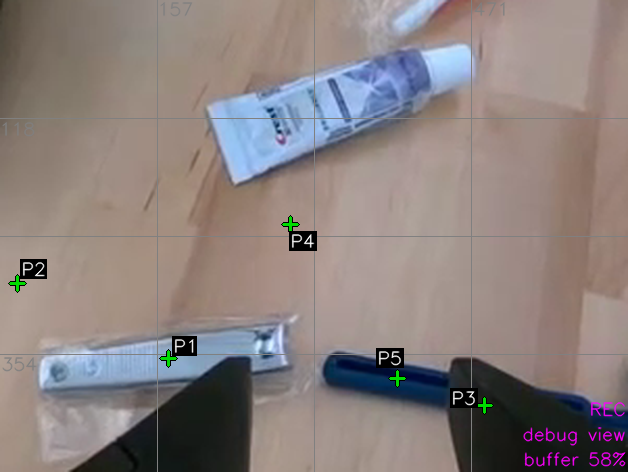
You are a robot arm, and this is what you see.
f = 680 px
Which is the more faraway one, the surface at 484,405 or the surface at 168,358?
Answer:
the surface at 168,358
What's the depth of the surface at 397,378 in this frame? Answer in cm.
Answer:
21.6 centimetres
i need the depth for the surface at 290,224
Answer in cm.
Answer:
24.5 centimetres
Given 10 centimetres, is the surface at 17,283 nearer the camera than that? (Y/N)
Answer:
N
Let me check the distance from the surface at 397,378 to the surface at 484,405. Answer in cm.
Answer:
12.9 centimetres
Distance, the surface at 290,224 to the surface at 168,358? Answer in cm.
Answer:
6.7 centimetres
